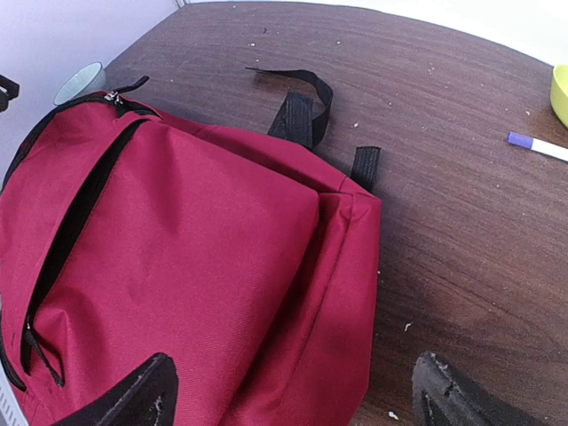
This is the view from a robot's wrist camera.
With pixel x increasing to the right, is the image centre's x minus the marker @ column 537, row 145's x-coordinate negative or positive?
negative

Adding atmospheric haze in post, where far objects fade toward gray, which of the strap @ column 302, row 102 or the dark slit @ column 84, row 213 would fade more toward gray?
the strap

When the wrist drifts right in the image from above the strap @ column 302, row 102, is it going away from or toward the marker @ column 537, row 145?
toward

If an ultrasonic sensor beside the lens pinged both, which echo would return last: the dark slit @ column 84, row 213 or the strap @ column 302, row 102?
the strap

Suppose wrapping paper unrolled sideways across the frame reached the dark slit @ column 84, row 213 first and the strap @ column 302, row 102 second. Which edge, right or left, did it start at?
left

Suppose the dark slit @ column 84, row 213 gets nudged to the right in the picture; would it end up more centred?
yes

